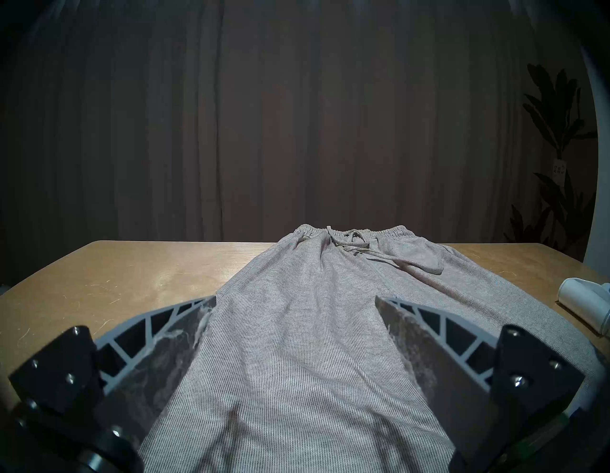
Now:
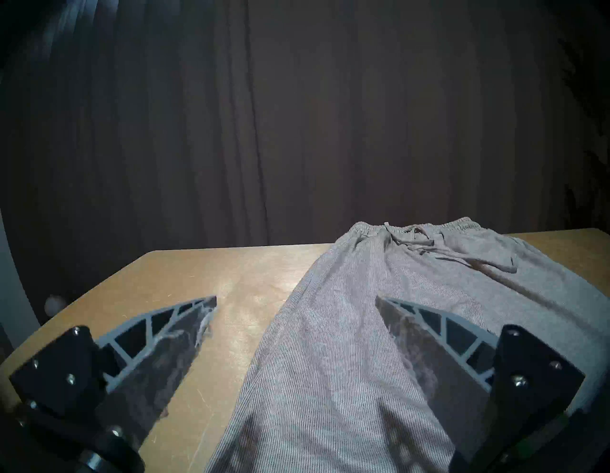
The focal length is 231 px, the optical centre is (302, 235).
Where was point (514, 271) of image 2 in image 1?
[438, 273]
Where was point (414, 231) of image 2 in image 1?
[352, 235]
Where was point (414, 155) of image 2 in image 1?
[366, 169]
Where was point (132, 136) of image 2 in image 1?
[92, 125]
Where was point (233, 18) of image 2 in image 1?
[207, 19]
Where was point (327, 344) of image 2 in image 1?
[251, 325]
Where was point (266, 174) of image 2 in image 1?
[223, 174]
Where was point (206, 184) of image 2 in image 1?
[161, 179]
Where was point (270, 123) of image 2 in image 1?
[231, 124]
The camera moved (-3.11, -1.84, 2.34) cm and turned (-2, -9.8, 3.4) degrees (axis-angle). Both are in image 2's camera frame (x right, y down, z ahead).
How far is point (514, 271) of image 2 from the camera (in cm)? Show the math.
In image 1: (438, 273)
Lens distortion: too large to triangulate
Depth ≈ 29.2 cm
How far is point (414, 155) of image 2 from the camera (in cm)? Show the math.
In image 1: (366, 169)
Lens distortion: small
With the camera's turn undone = (366, 169) rotated by (2, 9.8, -3.4) degrees = (407, 150)
Parallax in x = 407 - 414 = -7 px, too small to triangulate
Depth ≈ 98.7 cm
